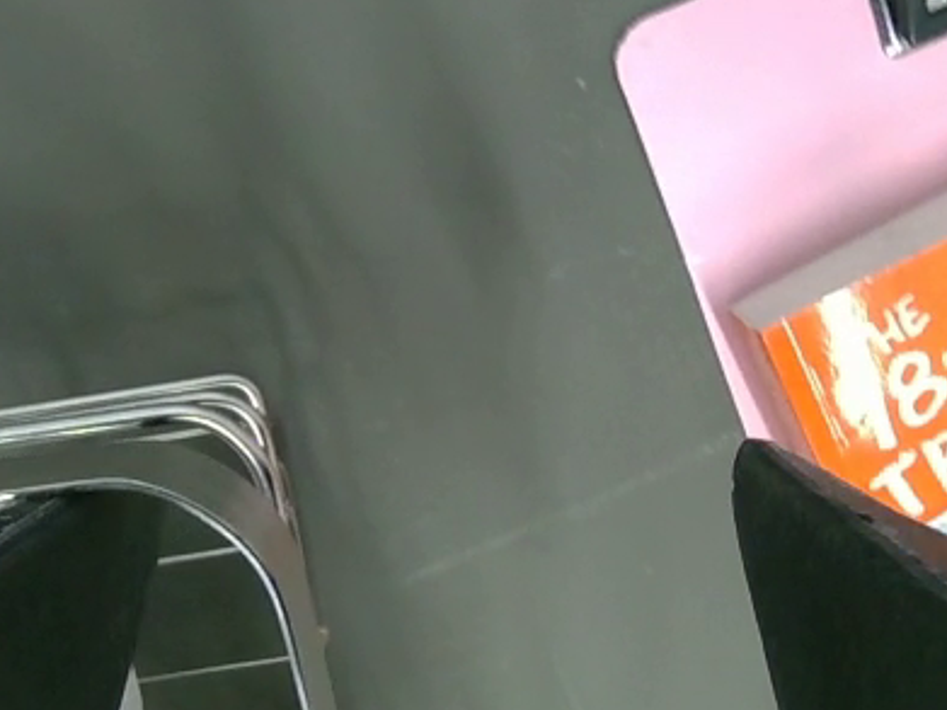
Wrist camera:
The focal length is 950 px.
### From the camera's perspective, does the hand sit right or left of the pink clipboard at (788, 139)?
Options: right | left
left

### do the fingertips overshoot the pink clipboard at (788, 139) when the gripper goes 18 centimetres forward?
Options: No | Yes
Yes

